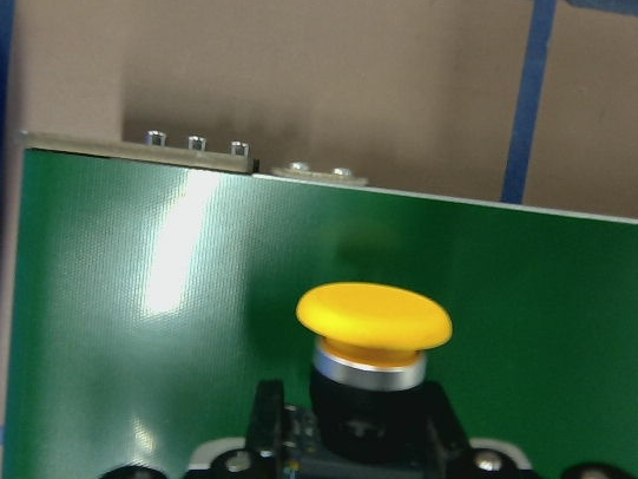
### open gripper how much for the yellow button?
41 millimeters.

### What's the depth of the yellow button in this frame?
137 millimeters.

